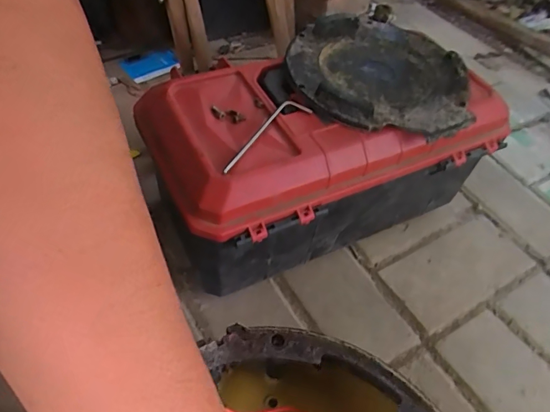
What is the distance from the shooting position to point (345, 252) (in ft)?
1.690

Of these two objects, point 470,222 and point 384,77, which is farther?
point 470,222

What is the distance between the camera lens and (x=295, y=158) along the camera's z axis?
14.48 inches

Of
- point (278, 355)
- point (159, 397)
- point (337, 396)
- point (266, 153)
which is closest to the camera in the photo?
point (159, 397)

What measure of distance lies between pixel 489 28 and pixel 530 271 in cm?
68.1

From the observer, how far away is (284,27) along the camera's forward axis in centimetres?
64.7

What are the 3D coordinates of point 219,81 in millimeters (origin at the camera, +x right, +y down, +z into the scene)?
(-55, -123, 429)

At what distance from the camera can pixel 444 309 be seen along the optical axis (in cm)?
48.3

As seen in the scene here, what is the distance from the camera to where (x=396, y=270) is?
20.22 inches

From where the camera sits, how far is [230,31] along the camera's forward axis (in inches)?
34.35

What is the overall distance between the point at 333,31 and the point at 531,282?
37.3cm

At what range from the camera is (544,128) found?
740mm

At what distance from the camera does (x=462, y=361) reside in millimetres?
444

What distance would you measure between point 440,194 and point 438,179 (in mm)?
47

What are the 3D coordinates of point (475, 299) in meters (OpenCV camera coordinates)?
(0.228, 0.106, 0.494)

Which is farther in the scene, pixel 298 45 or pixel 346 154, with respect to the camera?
pixel 298 45

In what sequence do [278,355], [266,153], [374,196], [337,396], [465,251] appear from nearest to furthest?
[278,355] < [337,396] < [266,153] < [374,196] < [465,251]

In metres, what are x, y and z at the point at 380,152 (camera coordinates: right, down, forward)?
(0.096, -0.049, 0.396)

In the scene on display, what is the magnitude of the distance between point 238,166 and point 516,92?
0.680m

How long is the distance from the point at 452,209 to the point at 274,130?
30.7 cm

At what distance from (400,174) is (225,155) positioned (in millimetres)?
175

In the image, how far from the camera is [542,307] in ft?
1.592

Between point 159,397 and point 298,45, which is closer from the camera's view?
point 159,397
